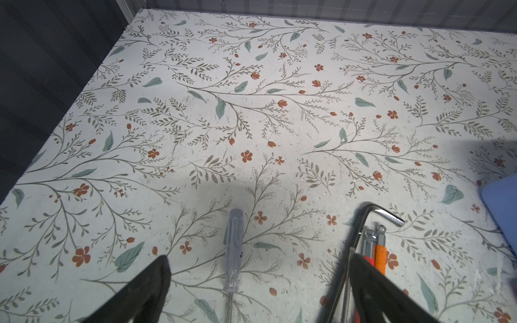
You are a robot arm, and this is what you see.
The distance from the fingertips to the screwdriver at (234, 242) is 0.101 meters.
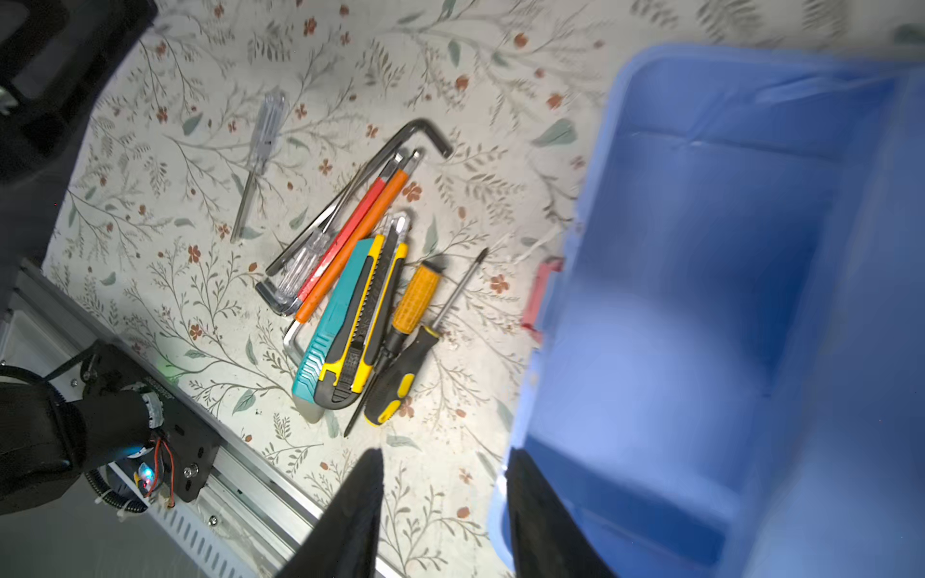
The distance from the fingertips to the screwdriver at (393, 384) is 0.164 meters.
